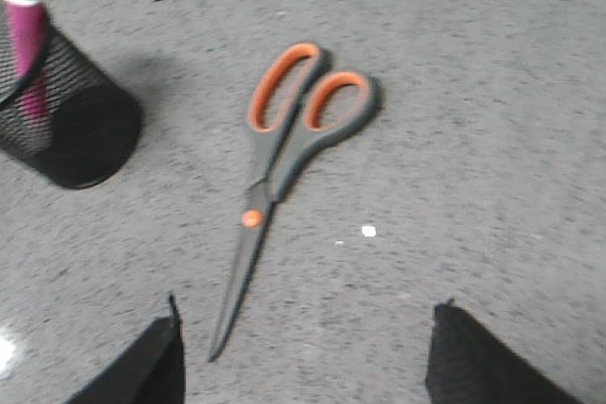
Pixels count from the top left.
| the scissors located at [288, 141] forward distance from tips along the gripper's axis | 241 mm |
| gripper lateral delta to the scissors located at [288, 141] | 10 mm to the left |
